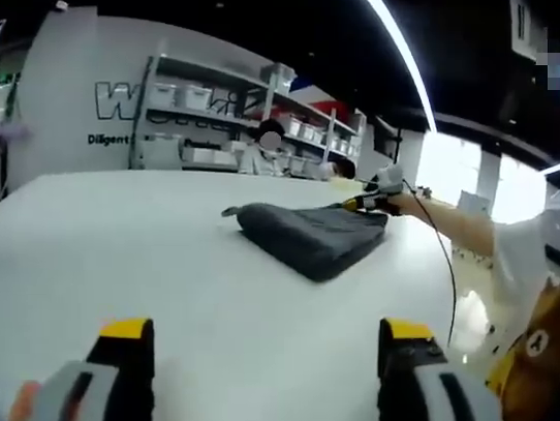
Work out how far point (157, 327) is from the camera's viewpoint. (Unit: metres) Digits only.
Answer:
0.143
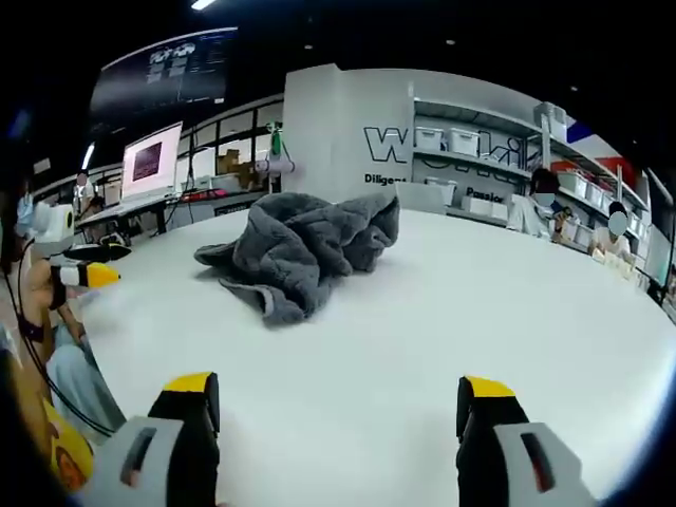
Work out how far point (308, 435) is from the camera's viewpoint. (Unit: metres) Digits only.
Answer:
0.103
